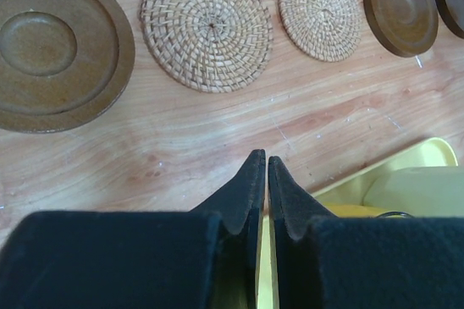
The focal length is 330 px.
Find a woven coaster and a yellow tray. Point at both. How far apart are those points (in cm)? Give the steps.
Woven coaster: pixel (207, 30), depth: about 25.7 cm
Yellow tray: pixel (432, 152), depth: about 36.4 cm
Offset across the image: about 25.3 cm
Depth offset = 36.4 - 25.7 = 10.7 cm
Distance = sqrt(offset across the image^2 + depth offset^2) = sqrt(25.3^2 + 10.7^2) = 27.5 cm
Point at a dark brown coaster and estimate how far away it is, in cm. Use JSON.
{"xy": [400, 6], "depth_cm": 36.3}
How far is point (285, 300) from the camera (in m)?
0.07
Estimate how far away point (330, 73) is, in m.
0.32
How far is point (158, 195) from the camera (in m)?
0.23
